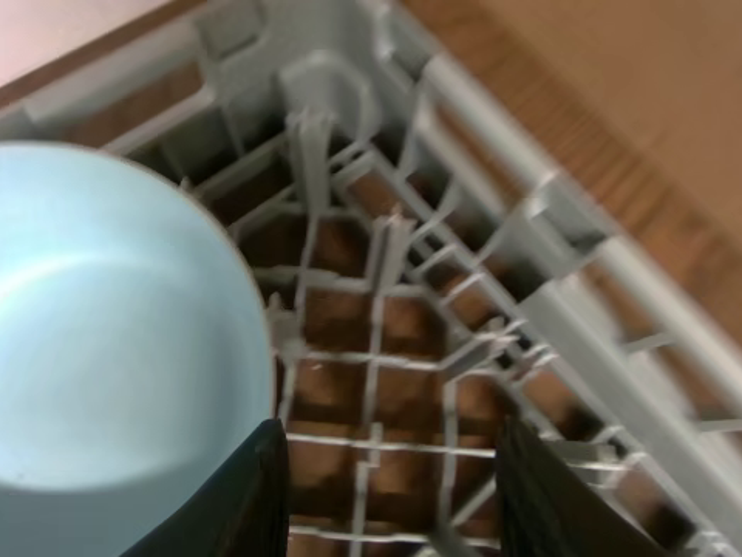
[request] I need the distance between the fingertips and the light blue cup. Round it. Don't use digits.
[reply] thirteen centimetres
